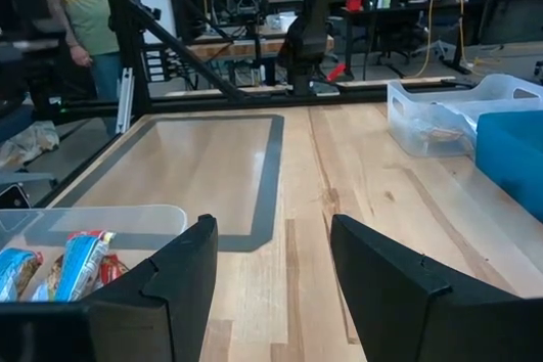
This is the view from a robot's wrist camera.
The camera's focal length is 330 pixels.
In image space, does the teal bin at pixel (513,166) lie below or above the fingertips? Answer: above
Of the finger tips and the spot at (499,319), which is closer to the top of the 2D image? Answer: the finger tips
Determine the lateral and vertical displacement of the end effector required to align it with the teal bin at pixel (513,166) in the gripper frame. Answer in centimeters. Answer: 28.5 cm right, 6.2 cm down
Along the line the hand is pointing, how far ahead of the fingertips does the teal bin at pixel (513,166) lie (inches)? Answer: 10.0 in
